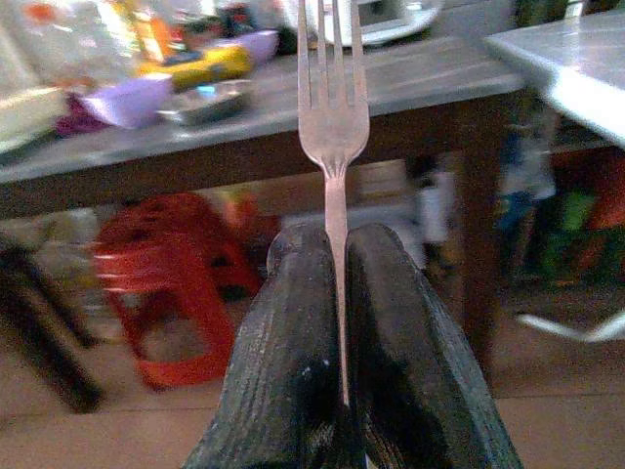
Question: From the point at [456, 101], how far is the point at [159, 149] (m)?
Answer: I'd say 0.411 m.

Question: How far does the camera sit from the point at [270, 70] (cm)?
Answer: Depth: 86.3 cm.

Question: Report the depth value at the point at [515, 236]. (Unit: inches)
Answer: 38.9 in, roughly.

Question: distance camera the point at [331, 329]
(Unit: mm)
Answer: Approximately 62 mm.

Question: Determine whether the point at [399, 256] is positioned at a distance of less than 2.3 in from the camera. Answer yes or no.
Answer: No.

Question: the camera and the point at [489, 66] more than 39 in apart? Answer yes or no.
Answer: No.

